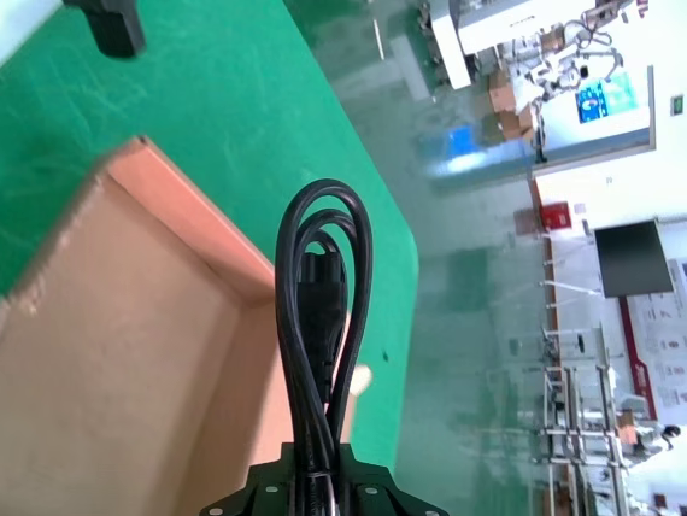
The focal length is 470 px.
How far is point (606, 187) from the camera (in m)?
5.912
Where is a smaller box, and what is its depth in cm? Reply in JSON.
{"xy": [500, 89], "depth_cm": 525.5}
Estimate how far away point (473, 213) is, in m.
4.098
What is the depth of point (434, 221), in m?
3.266
